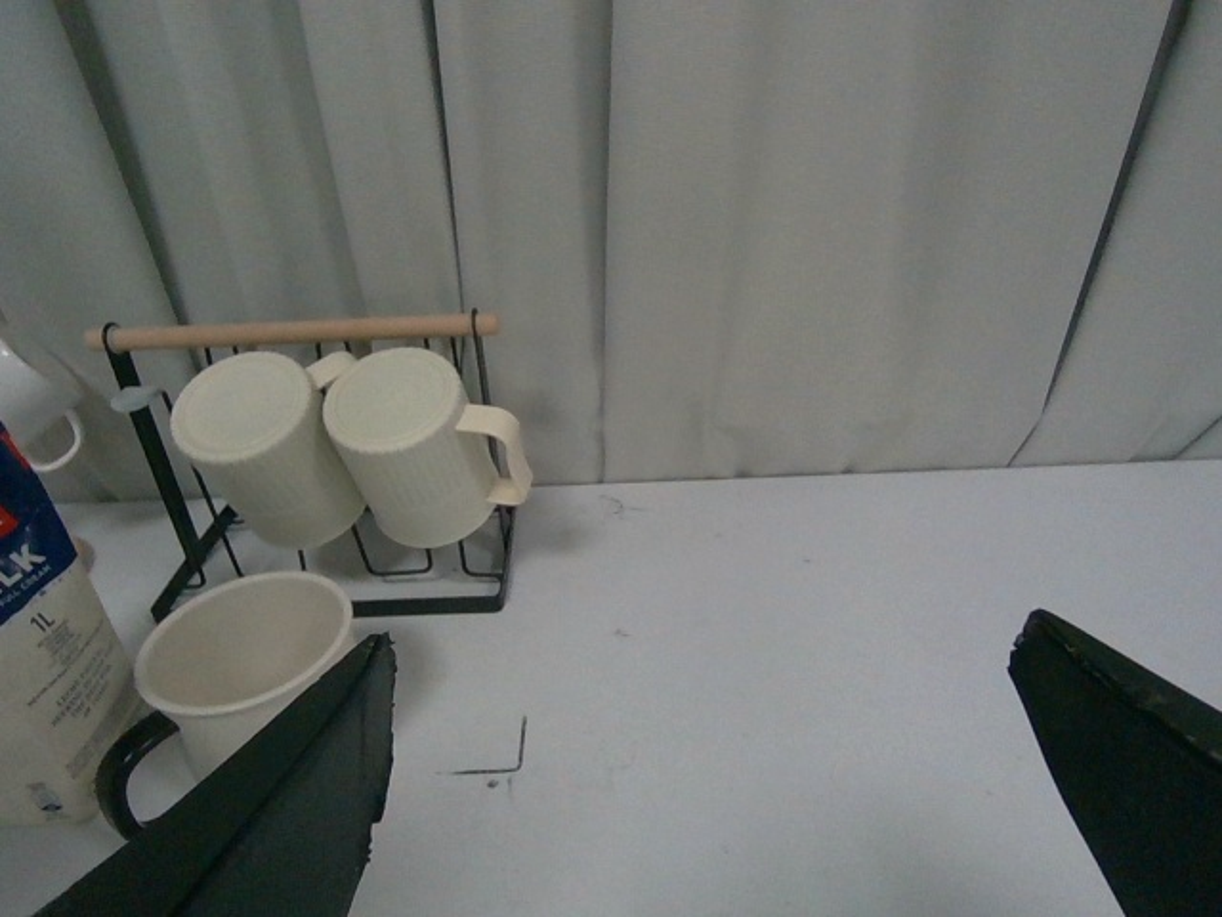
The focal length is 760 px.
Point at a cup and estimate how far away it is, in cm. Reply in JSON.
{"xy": [405, 428], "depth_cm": 39.6}
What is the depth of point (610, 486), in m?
0.622
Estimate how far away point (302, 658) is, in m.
0.405
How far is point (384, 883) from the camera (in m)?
0.339
